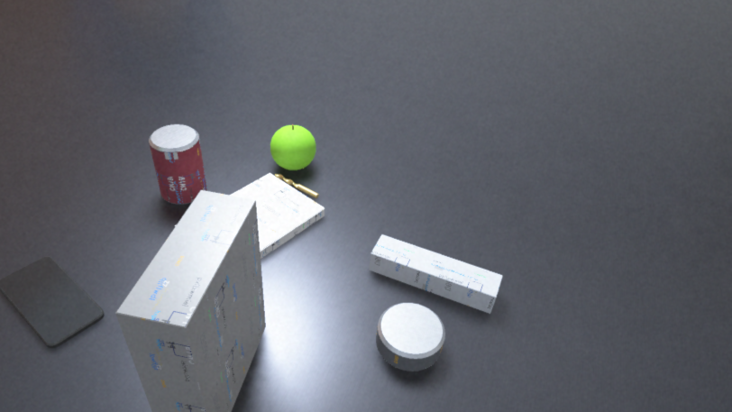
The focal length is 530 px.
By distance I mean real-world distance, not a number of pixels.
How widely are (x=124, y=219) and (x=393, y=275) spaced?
0.427m

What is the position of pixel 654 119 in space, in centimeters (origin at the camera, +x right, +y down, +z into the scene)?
(64.1, -19.3, 119.0)

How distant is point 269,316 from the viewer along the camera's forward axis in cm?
69.9

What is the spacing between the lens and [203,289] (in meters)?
0.451

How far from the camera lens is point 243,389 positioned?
61.7 centimetres

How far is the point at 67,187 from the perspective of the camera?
2.836 feet

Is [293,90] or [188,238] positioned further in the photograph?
[293,90]

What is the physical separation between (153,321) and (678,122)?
46.80 inches

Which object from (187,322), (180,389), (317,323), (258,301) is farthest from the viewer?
(317,323)

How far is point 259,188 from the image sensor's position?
2.867 ft

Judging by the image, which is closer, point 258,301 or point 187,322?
point 187,322

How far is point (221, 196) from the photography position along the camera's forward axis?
21.54 inches

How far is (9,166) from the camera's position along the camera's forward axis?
895 millimetres

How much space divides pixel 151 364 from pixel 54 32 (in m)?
1.165

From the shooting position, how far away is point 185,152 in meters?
0.794

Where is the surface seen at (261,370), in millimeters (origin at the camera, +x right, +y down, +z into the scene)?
(-127, 199, 638)

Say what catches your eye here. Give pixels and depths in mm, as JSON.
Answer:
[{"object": "can", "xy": [178, 163], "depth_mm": 799}, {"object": "box", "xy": [435, 273], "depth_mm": 733}]

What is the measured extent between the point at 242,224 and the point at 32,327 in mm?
347
